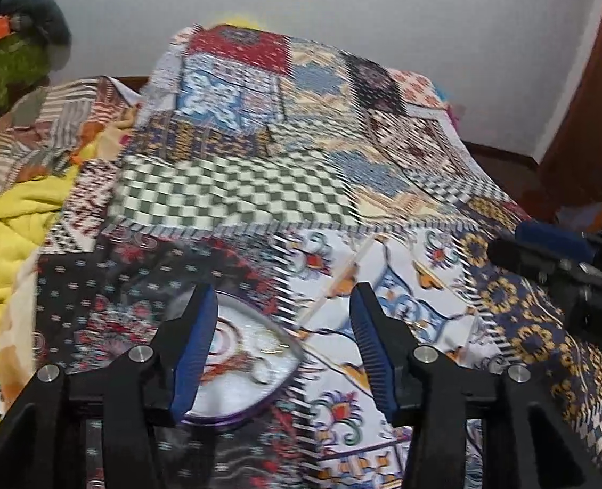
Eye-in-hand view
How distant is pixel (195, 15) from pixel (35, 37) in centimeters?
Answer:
79.4 cm
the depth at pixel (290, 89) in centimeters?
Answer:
64.2 cm
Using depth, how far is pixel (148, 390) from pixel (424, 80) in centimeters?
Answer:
95.8 cm
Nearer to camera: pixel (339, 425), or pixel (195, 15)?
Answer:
pixel (339, 425)
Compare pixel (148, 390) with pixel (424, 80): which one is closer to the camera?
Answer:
pixel (148, 390)
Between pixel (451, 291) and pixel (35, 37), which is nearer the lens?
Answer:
pixel (451, 291)
